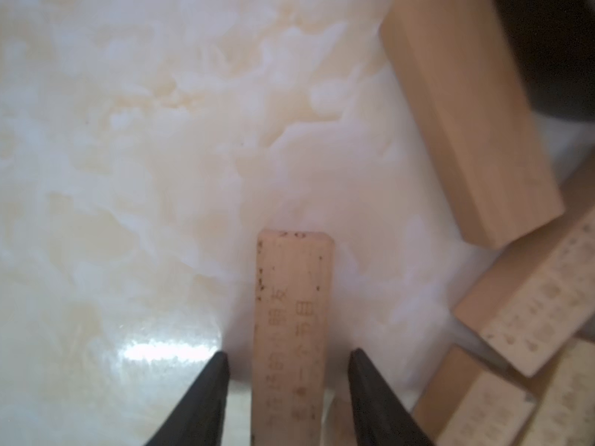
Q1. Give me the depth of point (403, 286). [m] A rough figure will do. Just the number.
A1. 0.10

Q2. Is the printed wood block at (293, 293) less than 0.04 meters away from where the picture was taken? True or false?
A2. false

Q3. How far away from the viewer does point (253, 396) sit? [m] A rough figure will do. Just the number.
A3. 0.08

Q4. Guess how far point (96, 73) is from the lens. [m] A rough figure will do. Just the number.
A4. 0.08

